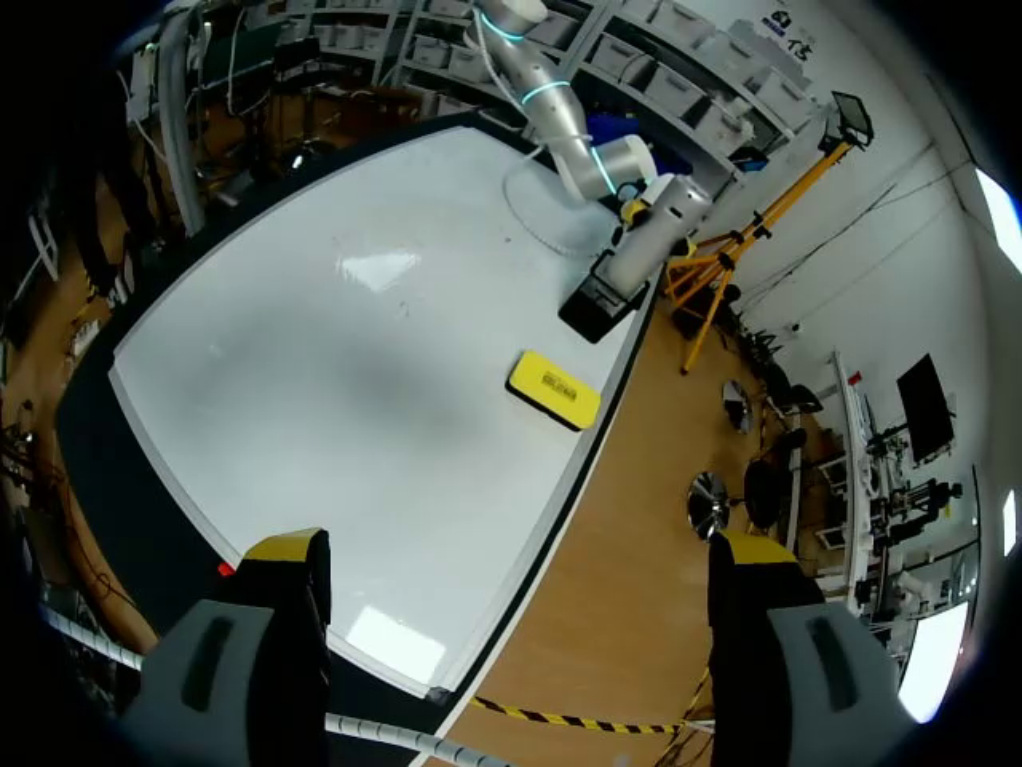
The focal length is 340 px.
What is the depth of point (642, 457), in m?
1.430
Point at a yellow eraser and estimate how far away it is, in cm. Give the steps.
Location: (569, 400)
Opposite edges: (516, 367), (594, 417)
Apparent size = √((594 - 516)² + (417 - 367)²) = 93 px
Actual size ≈ 10.9 cm
Depth = focal length · actual size / apparent size = 340 · 10.9 / 93 = 39.8 cm
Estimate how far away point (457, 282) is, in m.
0.427
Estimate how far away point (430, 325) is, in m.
0.387
